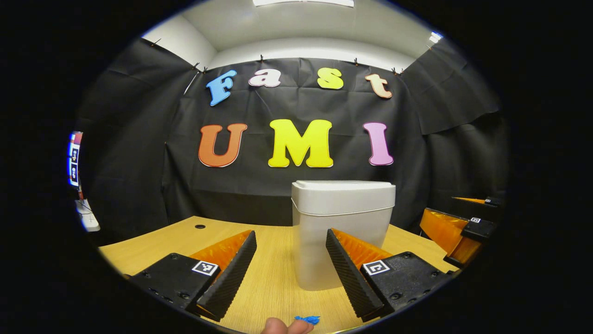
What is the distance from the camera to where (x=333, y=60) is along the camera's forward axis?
81.1cm

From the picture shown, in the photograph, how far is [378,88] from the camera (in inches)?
30.75

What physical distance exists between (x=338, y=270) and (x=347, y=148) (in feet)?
2.366

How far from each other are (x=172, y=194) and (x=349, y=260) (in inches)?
37.00

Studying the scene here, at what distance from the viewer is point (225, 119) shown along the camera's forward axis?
754 mm

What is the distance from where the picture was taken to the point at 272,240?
49.0 cm

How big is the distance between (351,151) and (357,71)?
2.523 ft

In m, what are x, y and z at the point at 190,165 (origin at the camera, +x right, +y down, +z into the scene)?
(-0.575, -0.027, 0.671)

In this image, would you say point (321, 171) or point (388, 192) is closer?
point (388, 192)

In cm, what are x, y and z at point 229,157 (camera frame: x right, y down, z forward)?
(-33.6, -7.4, 70.6)

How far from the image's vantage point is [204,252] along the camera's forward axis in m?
0.084

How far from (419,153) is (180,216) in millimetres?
1497

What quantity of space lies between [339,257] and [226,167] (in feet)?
2.316

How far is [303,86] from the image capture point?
31.00 inches

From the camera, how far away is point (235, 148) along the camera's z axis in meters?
0.715

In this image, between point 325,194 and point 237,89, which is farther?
point 237,89

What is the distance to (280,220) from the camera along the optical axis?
0.651 meters

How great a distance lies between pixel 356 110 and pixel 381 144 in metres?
0.275

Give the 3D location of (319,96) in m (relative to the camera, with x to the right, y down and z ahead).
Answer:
(0.150, -0.500, 0.781)

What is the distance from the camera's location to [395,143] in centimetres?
72.6

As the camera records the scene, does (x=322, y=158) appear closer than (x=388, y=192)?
No
